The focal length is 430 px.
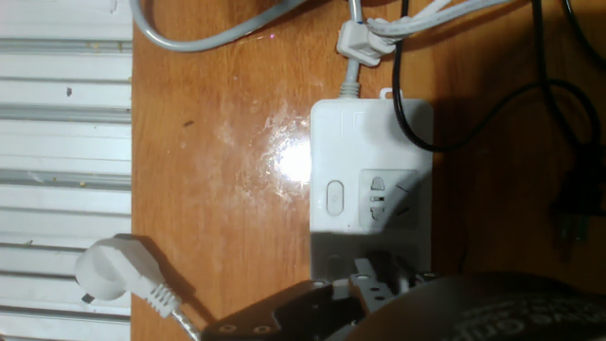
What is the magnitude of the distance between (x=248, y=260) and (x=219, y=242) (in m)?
0.02

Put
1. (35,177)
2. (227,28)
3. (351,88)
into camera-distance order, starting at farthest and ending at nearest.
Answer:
(35,177) > (227,28) > (351,88)

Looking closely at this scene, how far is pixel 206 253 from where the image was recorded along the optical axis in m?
0.29

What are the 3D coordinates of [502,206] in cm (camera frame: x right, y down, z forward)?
(12.0, 2.2, 26.7)

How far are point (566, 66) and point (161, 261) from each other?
0.28 meters

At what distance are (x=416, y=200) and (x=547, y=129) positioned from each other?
0.10 metres

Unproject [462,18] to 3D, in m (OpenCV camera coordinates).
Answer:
(0.094, -0.094, 0.264)

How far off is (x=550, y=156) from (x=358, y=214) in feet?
0.41

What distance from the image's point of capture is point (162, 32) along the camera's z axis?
0.924 ft

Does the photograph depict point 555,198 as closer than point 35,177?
Yes

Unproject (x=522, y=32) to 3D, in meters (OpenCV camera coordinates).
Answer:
(0.129, -0.085, 0.261)

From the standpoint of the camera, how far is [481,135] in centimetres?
26.6

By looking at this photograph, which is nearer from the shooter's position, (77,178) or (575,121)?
(575,121)

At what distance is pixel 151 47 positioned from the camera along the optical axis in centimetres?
28.3

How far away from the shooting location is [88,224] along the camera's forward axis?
0.30 metres

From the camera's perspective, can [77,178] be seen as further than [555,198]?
Yes

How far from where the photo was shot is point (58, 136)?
0.966 feet

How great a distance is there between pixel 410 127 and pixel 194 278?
17.2 centimetres

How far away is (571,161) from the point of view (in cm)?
26.1

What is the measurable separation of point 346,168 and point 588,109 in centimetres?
14.9

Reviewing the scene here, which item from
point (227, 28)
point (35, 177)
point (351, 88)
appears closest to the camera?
point (351, 88)

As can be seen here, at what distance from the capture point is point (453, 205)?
26.9 cm

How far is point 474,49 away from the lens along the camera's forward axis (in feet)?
0.86
